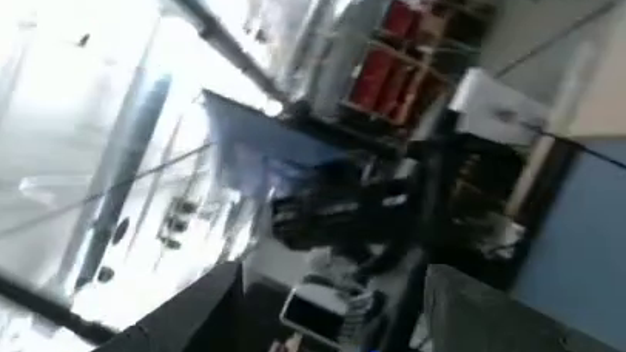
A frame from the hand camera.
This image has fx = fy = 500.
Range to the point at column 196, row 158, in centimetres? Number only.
504.3
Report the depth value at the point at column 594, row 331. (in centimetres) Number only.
52.0
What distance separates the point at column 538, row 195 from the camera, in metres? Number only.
0.789
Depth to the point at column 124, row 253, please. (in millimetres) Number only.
4667
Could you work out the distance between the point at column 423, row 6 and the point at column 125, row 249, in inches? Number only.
151.4
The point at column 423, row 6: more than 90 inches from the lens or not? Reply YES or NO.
YES
